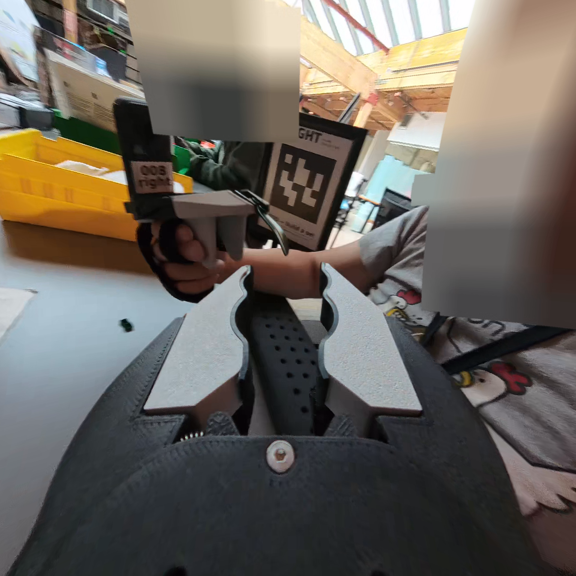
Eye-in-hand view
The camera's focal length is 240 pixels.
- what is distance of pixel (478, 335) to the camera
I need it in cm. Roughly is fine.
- ~26 cm
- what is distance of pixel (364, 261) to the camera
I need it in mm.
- ~412 mm
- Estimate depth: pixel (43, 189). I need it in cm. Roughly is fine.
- ~36 cm
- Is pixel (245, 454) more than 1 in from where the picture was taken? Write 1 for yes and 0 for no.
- 1
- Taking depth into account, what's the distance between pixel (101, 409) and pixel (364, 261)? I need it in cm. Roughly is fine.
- ~40 cm
